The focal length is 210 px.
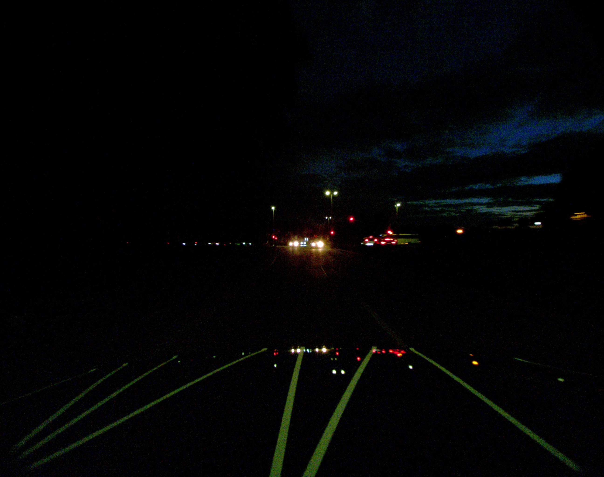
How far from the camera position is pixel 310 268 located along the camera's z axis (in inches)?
460

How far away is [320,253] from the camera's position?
21848 millimetres

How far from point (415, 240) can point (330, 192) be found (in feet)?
117

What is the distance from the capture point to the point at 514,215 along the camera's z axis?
215 ft

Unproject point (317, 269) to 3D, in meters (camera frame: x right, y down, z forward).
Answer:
(0.75, 1.49, 10.91)

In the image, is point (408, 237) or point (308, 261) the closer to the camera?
point (308, 261)

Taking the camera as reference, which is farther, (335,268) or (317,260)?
(317,260)

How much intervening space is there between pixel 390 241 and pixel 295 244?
2177 cm

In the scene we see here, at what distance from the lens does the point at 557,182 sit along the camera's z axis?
102ft

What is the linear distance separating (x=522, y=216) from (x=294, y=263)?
3299 inches

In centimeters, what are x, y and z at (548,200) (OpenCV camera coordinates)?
(3752, -611, 3245)

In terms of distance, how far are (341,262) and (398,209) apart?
171 feet

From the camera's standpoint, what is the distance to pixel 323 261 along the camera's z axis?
14.0 metres

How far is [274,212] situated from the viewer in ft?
206

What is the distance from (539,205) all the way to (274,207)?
5386 cm

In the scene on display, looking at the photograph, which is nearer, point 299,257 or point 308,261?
point 308,261

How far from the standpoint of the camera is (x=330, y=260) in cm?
1468

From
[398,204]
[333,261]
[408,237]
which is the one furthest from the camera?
[408,237]

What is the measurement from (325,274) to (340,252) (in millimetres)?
12302

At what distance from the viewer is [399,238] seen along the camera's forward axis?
63740 mm

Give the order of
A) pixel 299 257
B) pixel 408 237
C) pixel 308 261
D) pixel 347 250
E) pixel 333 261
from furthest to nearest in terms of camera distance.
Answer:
pixel 408 237, pixel 347 250, pixel 299 257, pixel 308 261, pixel 333 261

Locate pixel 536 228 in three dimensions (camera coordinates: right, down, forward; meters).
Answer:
(41.04, -2.14, 37.28)

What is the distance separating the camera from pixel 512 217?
6769 centimetres
